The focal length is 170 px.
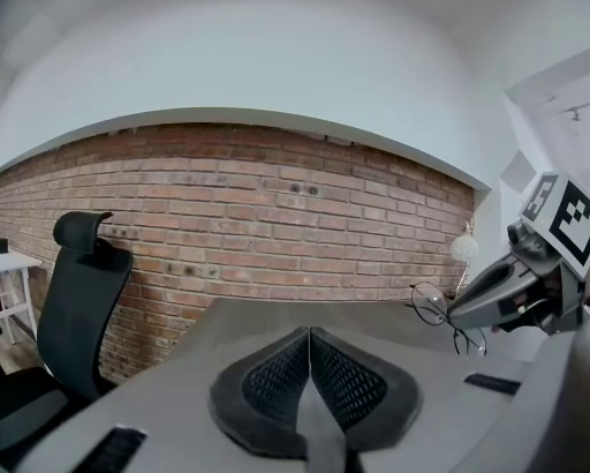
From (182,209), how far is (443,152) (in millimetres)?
1134

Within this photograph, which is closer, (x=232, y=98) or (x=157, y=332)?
(x=232, y=98)

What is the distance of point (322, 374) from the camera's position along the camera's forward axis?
83 mm

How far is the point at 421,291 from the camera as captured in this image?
0.73 meters

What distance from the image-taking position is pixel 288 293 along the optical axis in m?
0.66

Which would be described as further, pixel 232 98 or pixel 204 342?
pixel 232 98

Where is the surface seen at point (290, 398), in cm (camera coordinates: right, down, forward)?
(-0.4, 9.0, 7.5)

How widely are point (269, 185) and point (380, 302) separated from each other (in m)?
0.68

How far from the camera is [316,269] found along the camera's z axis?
26.47 inches

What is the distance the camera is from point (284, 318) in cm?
50.7

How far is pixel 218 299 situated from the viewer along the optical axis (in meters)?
0.60

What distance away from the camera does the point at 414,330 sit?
42.8cm

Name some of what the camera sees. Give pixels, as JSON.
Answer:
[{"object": "glasses", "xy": [433, 303]}]

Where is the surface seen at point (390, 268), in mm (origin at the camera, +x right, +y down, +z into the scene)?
(427, 142, 710)

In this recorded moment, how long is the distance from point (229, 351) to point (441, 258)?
1033 millimetres

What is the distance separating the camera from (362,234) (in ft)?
2.28

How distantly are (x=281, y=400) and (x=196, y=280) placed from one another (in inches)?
26.42

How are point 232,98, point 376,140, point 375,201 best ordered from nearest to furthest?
point 232,98, point 376,140, point 375,201
